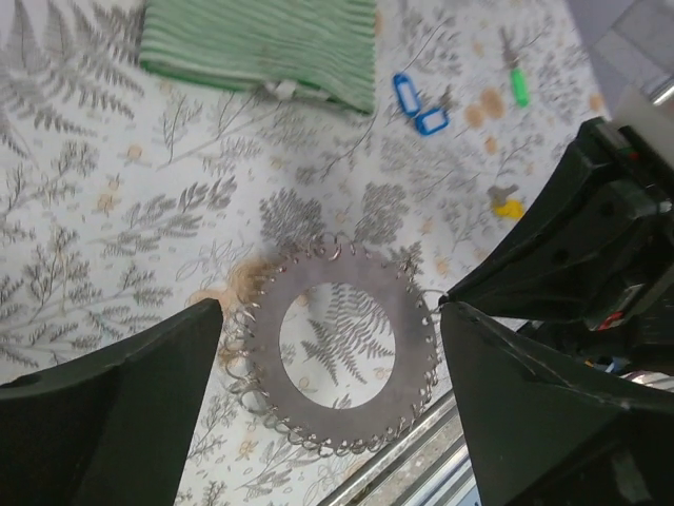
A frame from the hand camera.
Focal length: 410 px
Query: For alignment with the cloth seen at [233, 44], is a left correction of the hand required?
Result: Yes.
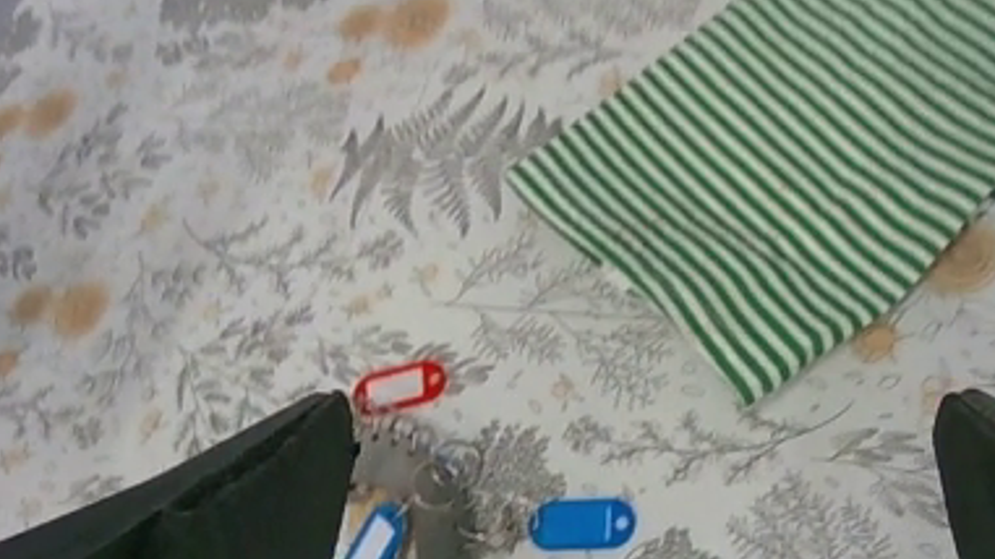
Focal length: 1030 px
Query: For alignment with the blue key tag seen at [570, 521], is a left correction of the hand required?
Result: Yes.
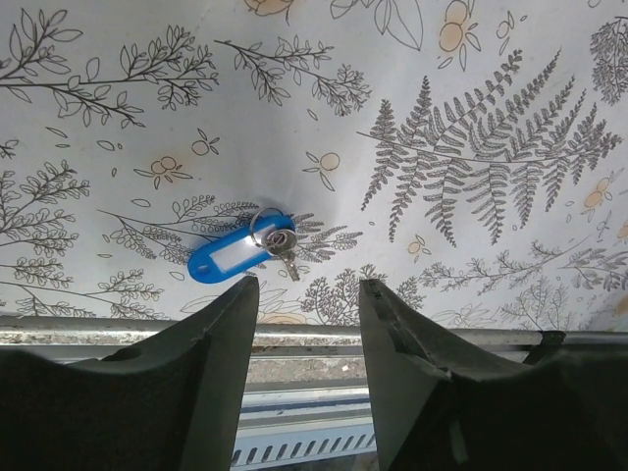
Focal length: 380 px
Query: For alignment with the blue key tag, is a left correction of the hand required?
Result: Yes.
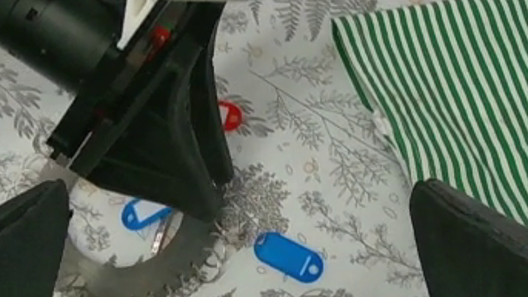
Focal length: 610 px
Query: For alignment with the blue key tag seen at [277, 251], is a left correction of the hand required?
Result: No.
